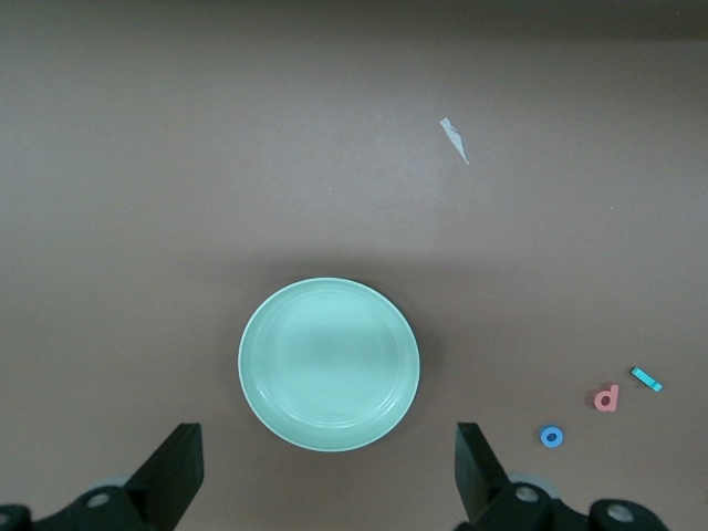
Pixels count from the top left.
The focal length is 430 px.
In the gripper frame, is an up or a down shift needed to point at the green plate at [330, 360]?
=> down
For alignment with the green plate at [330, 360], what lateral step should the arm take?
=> left by 2.1 centimetres
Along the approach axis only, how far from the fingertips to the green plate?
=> 31.8 centimetres
